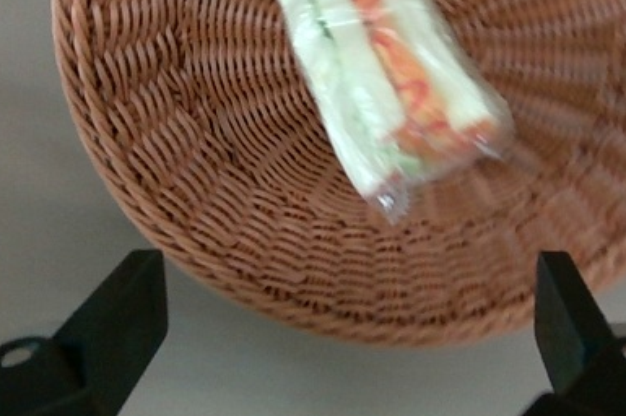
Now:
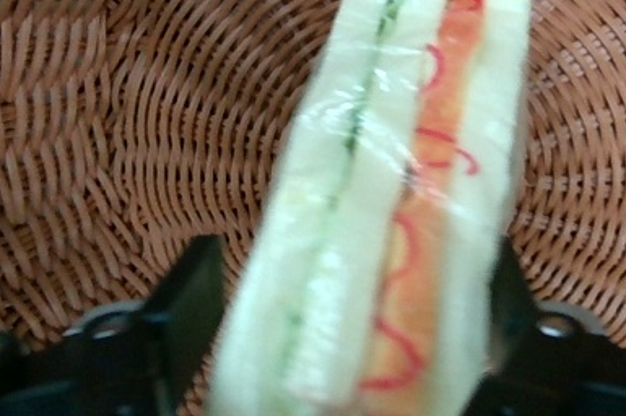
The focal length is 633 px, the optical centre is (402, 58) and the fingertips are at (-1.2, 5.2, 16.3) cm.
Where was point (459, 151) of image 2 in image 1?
out of view
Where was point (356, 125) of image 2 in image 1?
[322, 21]
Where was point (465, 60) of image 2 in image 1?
out of view
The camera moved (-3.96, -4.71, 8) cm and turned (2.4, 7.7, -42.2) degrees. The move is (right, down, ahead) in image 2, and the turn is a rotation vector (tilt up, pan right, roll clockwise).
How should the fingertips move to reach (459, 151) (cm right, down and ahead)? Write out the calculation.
In image 1: out of view, so can't triangulate
Depth ≈ 14.4 cm
Right of the camera = (x - centre x) · depth / focal length = (459 - 402) · 14.4 / 633 = 1.3 cm
Down from the camera = (y - centre y) · depth / focal length = (151 - 58) · 14.4 / 633 = 2.1 cm
From the fingertips = (right, down, depth) - fingertips = (1.3, 2.1, 14.4) - (-1.2, 5.2, 16.3) = (2.5, -3.1, -1.9) cm
Is that point where the fingertips would close? no
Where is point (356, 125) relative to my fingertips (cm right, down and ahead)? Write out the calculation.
In image 1: (322, 21)
Lens distortion: small
With the camera's turn undone = (322, 21) rotated by (-2.4, -7.7, 42.2) degrees = (279, -31)
Disparity in y = -31 - 125 = -156 px
Pixels from centre = -31 - 58 = -89 px
Depth = (focal length · move down - pixels from centre · move ahead) / disparity = (633 · (-4.71) - (-89) · 8) / (-156) = (-2981.43 - (-712)) / (-156) = -2269.43 / (-156) = 14.5 cm
Right of the camera = (x - centre x) · depth / focal length = (356 - 402) · 14.5 / 633 = -1.1 cm
Down from the camera = (y - centre y) · depth / focal length = (125 - 58) · 14.5 / 633 = 1.5 cm
From the fingertips = (right, down, depth) - fingertips = (-1.1, 1.5, 14.5) - (-1.2, 5.2, 16.3) = (0.1, -3.7, -1.8) cm
Is that point where the fingertips would close? no
